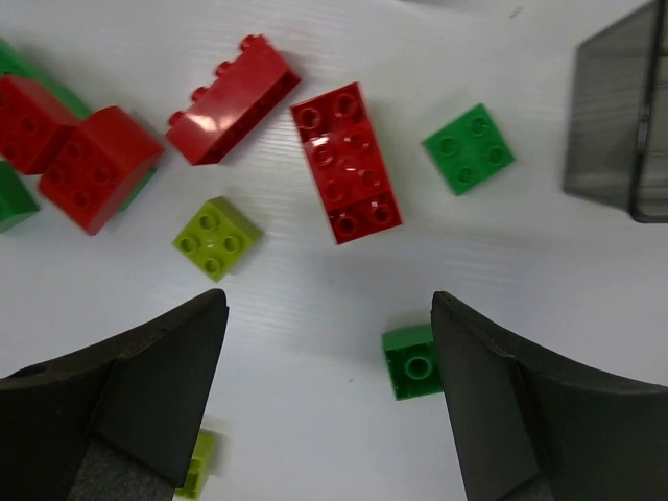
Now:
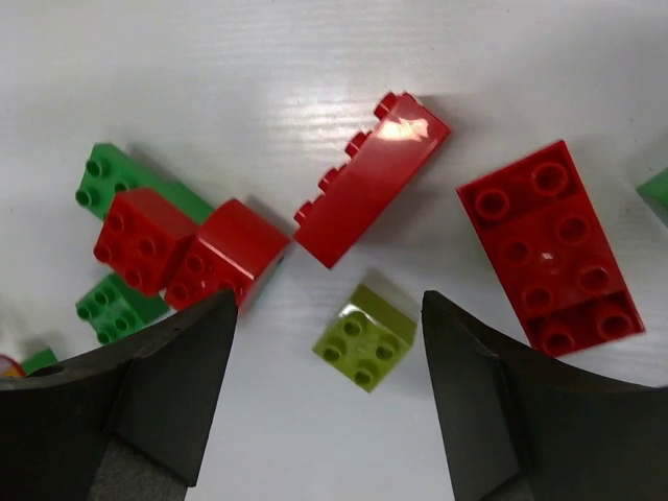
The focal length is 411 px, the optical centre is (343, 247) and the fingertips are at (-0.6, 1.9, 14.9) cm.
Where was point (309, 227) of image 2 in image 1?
[179, 129]
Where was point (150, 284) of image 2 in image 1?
[27, 161]
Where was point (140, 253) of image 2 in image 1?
[21, 129]
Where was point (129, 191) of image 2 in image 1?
[17, 77]
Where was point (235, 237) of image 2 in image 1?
[113, 135]
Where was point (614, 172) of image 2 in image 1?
[406, 127]
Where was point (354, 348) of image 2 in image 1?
[206, 239]
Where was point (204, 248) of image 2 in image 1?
[84, 139]
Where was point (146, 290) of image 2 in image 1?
[22, 167]
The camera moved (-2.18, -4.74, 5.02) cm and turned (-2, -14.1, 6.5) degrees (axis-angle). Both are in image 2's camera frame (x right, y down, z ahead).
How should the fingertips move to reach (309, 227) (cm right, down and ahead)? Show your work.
Match in image 1: (179, 129)
Lens distortion: small
With the camera's turn undone = (179, 129) rotated by (2, 14.1, -6.5) degrees = (275, 135)
Disparity in y = 135 - 227 = -92 px
Pixels from centre = 135 - 247 = -112 px
Depth = (focal length · move down - pixels from centre · move ahead) / disparity = (411 · (-4.74) - (-112) · 5.02) / (-92) = (-1948.14 - (-562.24)) / (-92) = -1385.9 / (-92) = 15.1 cm
Right of the camera = (x - centre x) · depth / focal length = (309 - 343) · 15.1 / 411 = -1.2 cm
Down from the camera = (y - centre y) · depth / focal length = (227 - 247) · 15.1 / 411 = -0.7 cm
From the fingertips = (right, down, depth) - fingertips = (-1.2, -0.7, 15.1) - (-0.6, 1.9, 14.9) = (-0.6, -2.6, 0.2) cm
Between the fingers? no
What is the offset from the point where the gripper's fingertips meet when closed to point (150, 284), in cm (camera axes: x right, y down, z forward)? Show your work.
Match in image 1: (27, 161)
Lens distortion: small
With the camera's turn undone = (27, 161) rotated by (2, 14.1, -6.5) degrees = (156, 185)
Disparity in y = 185 - 284 = -99 px
Pixels from centre = 185 - 247 = -62 px
Depth = (focal length · move down - pixels from centre · move ahead) / disparity = (411 · (-4.74) - (-62) · 5.02) / (-99) = (-1948.14 - (-311.24)) / (-99) = -1636.9 / (-99) = 16.5 cm
Right of the camera = (x - centre x) · depth / focal length = (150 - 343) · 16.5 / 411 = -7.7 cm
Down from the camera = (y - centre y) · depth / focal length = (284 - 247) · 16.5 / 411 = 1.5 cm
From the fingertips = (right, down, depth) - fingertips = (-7.7, 1.5, 16.5) - (-0.6, 1.9, 14.9) = (-7.1, -0.4, 1.6) cm
Between the fingers? no
